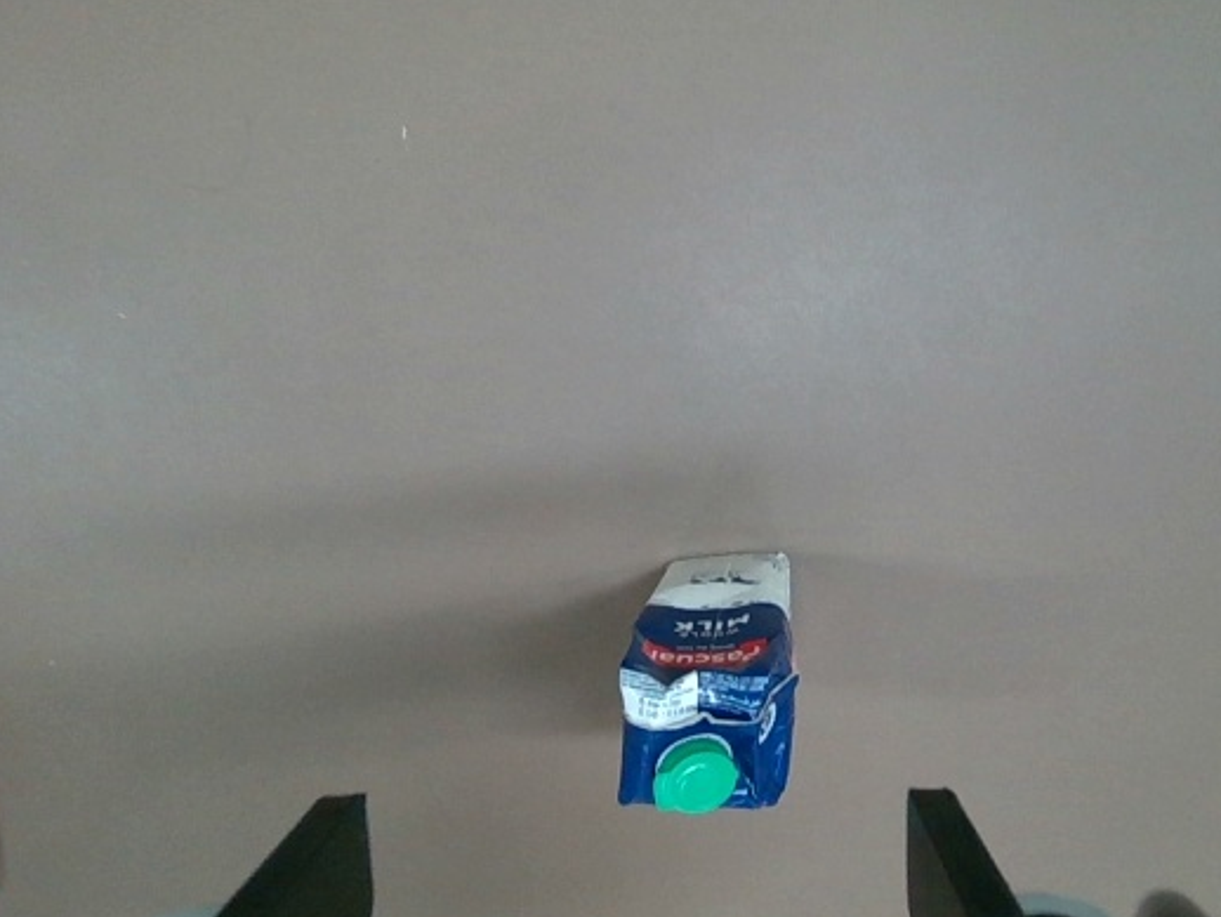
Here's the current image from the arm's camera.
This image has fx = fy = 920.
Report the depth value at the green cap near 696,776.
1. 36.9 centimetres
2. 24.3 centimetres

1

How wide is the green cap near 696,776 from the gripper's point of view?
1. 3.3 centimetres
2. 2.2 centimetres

1

